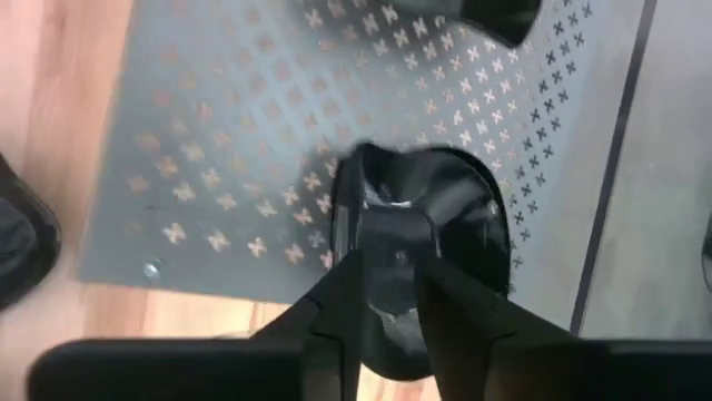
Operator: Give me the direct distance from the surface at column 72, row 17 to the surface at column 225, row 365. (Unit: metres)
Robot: Around 0.283m.
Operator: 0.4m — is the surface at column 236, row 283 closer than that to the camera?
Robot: yes
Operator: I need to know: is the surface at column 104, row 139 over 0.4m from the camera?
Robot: no
